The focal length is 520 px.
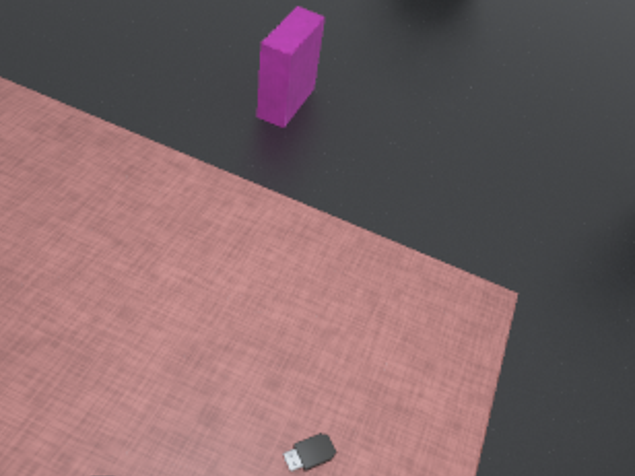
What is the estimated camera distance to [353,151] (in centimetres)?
199.1

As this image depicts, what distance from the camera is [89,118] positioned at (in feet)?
2.104

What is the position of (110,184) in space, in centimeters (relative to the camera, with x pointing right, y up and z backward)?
(-21.9, 5.2, -57.7)

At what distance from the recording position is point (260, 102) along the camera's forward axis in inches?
77.80

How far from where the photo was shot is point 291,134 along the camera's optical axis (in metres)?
1.998

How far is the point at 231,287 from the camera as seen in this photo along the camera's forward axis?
51.0 cm

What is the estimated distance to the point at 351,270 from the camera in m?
0.546

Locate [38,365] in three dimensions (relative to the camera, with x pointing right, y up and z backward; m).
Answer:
(-0.232, -0.108, -0.427)

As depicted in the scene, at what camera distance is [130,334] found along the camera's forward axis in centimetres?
45.9

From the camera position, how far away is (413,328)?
508 mm
